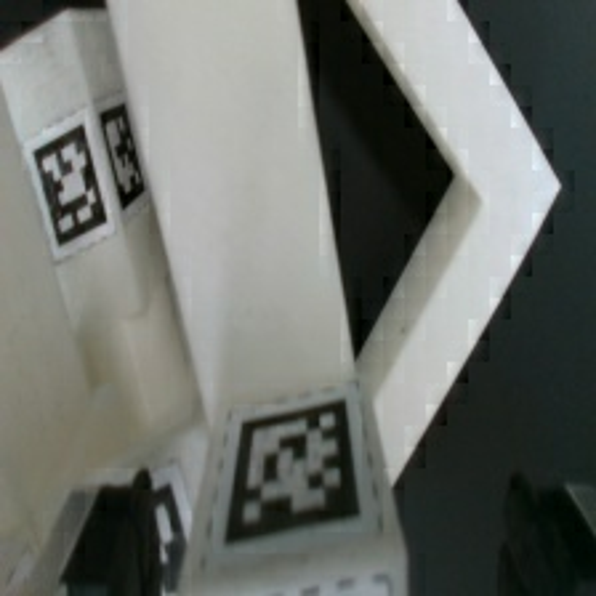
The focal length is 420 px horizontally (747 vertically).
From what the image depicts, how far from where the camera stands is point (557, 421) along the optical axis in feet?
0.649

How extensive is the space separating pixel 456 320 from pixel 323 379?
75mm

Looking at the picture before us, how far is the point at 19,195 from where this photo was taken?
0.441 ft

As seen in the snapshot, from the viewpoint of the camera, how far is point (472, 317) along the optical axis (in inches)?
6.15

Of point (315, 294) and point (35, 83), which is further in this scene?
point (35, 83)

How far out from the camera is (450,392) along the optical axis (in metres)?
0.195

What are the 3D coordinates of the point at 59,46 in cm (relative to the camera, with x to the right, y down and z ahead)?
(-7.7, -4.4, 13.4)

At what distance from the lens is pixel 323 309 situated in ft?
0.330

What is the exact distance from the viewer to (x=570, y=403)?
196 mm

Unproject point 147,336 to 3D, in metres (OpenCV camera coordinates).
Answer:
(-0.055, 0.009, 0.148)

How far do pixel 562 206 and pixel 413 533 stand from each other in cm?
10.8

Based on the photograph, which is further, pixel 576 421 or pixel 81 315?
pixel 576 421

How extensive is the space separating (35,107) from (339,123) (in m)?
0.107

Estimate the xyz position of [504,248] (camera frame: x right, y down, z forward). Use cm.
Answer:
(7.3, -0.9, 15.2)

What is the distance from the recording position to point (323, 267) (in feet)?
0.324

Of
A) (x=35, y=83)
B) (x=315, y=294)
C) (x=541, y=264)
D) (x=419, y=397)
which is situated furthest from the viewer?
(x=541, y=264)

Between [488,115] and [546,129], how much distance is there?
0.158 ft

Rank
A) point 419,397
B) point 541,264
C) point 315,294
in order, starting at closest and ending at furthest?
point 315,294 < point 419,397 < point 541,264

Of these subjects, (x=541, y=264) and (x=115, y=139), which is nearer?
(x=115, y=139)

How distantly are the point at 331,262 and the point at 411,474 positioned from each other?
12.5 cm

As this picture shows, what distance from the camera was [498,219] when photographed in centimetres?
15.0

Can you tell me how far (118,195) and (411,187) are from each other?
0.113 metres

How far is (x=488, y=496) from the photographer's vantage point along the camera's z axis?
0.205 meters
